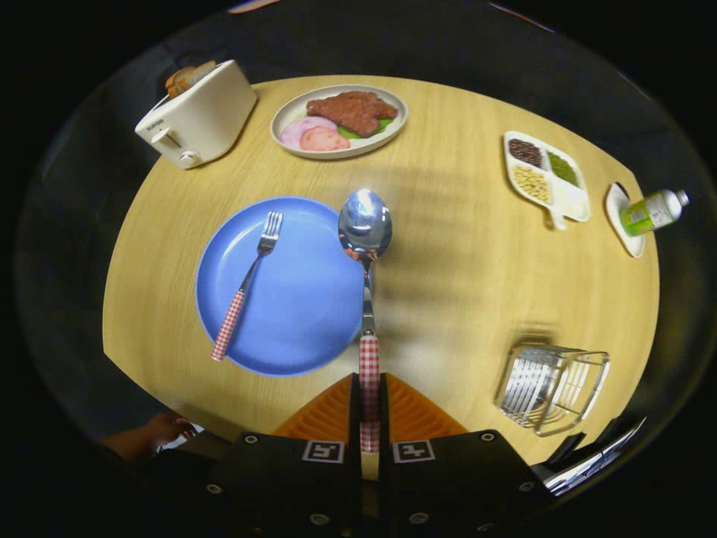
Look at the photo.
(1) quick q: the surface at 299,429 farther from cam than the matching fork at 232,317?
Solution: Nope
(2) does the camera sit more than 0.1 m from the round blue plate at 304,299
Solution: Yep
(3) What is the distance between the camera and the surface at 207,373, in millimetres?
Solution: 252 mm
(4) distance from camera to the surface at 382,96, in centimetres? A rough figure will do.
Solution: 30 cm
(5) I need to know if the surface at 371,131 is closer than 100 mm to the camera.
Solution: Nope
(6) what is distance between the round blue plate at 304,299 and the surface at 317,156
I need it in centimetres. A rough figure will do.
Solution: 20 cm
